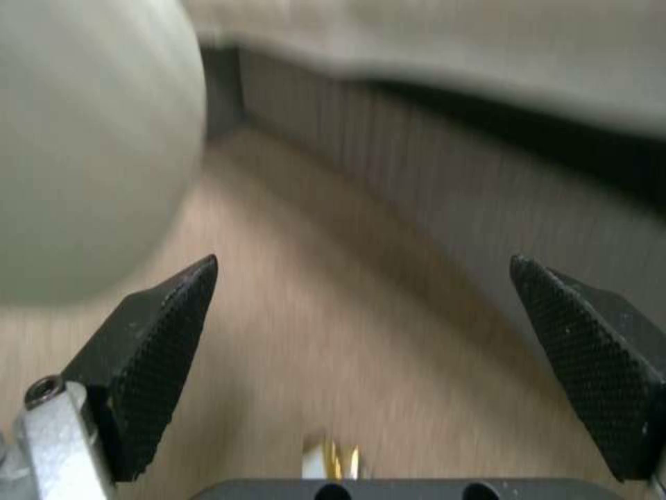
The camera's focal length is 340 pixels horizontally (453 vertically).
- Seen from the camera, which is farther off, the spot at (50,327) or the spot at (311,185)?
= spot at (311,185)
- Give me the range from the camera to the spot at (340,86). I need it in centimetres. Number only.
= 54.2
- How far into the scene is the spot at (585,96), counting from the camera? I need it in centimetres. Number only.
= 23.2
- Give the depth of the spot at (271,160) relative to the camera. I need it in centimetres. Number only.
= 60.3
- Tell me whether the spot at (447,98) is closer to the camera than the spot at (205,171).
= Yes
